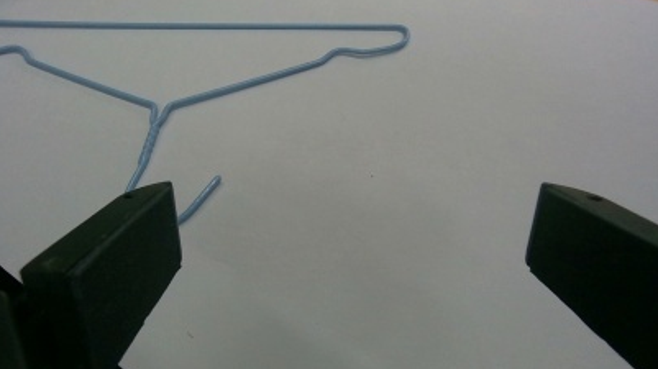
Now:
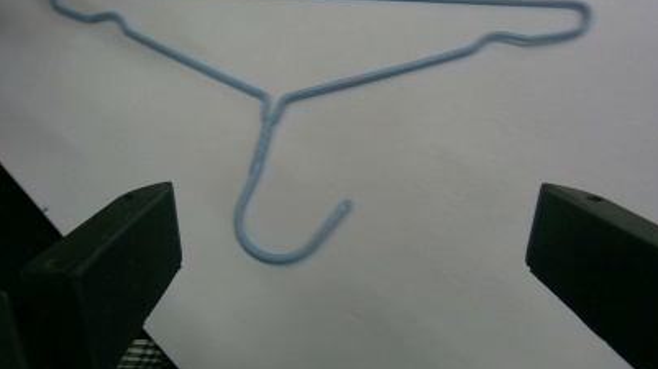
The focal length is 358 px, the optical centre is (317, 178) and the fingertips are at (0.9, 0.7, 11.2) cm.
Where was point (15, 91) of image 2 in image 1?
out of view
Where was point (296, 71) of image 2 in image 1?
[180, 85]
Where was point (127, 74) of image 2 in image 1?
[29, 96]
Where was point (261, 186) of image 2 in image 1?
[148, 172]
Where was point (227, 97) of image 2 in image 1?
[120, 108]
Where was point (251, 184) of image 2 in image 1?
[140, 171]
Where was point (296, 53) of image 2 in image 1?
[180, 71]
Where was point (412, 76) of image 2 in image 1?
[275, 83]
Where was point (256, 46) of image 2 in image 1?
[147, 68]
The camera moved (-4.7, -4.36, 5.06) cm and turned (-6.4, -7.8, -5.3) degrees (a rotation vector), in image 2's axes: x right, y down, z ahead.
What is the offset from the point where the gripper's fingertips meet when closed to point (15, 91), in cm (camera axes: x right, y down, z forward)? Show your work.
Match in image 1: out of view, so can't triangulate
Depth ≈ 23.8 cm
Right of the camera ≈ -20.3 cm
Down from the camera ≈ -5.9 cm
From the fingertips = (right, down, depth) − fingertips = (-20.3, -5.9, 23.8) − (0.9, 0.7, 11.2) = (-21.2, -6.6, 12.6) cm
Between the fingers? no
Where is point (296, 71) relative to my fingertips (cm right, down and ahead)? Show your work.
Match in image 1: (180, 85)
Lens distortion: small
Corrected for the turn = (180, 85) rotated by (6.4, 7.8, 5.3) degrees = (240, 35)
Parallax in x = 240 − 296 = -56 px
Pixels from centre = 240 − 317 = -77 px
Depth = (focal length × move right − pixels from centre × move ahead) ÷ parallax = (358 × (-4.7) − (-77) × 5.06) ÷ (-56) = (-1682.6 − (-389.62)) ÷ (-56) = -1292.98 ÷ (-56) = 23.1 cm
Right of the camera = (x − centre x) × depth ÷ focal length = (296 − 317) × 23.1 ÷ 358 = -1.4 cm
Down from the camera = (y − centre y) × depth ÷ focal length = (71 − 178) × 23.1 ÷ 358 = -6.9 cm
From the fingertips = (right, down, depth) − fingertips = (-1.4, -6.9, 23.1) − (0.9, 0.7, 11.2) = (-2.3, -7.6, 11.9) cm
Between the fingers? no
